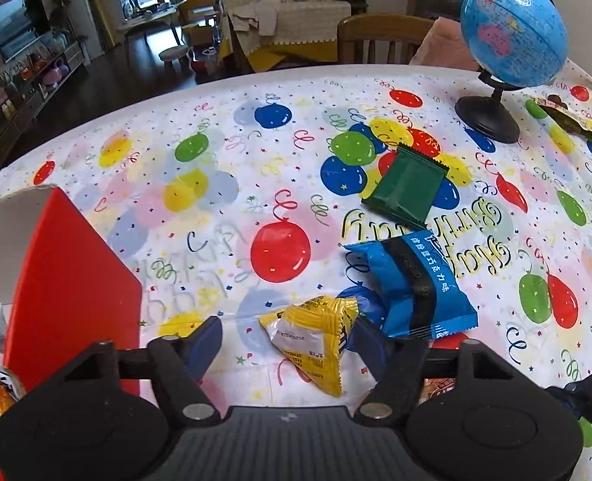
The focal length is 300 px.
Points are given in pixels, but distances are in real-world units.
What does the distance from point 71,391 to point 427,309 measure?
0.17 m

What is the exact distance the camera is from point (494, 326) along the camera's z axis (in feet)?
0.57

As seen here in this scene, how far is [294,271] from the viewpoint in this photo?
206 mm

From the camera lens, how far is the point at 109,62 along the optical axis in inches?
107.04

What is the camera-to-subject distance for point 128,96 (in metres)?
2.00

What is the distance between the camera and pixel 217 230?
0.23 metres

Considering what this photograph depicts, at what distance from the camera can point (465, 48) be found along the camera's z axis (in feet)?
1.80

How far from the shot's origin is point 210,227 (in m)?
0.23

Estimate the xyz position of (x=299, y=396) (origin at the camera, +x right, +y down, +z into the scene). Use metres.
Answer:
(0.003, 0.089, 0.158)

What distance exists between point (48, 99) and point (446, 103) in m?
3.43

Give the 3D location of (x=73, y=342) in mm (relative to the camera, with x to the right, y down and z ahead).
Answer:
(-105, 47, 109)

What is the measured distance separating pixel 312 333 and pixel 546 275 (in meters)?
0.21

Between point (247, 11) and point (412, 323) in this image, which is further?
point (247, 11)

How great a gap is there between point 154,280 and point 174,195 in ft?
0.28

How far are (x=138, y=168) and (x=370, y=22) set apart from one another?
2.051 ft

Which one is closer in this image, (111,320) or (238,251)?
(111,320)

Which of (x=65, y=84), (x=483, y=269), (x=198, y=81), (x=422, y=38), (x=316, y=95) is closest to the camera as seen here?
(x=483, y=269)

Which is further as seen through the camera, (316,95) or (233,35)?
(233,35)

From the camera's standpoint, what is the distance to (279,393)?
0.16 m

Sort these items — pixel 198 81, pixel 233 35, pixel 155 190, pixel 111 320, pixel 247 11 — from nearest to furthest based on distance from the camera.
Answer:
1. pixel 111 320
2. pixel 155 190
3. pixel 247 11
4. pixel 233 35
5. pixel 198 81

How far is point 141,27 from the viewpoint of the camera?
7.227ft

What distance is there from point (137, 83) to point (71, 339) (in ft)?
9.15

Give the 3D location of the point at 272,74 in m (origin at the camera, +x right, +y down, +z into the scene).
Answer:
(-0.031, -0.235, 0.385)
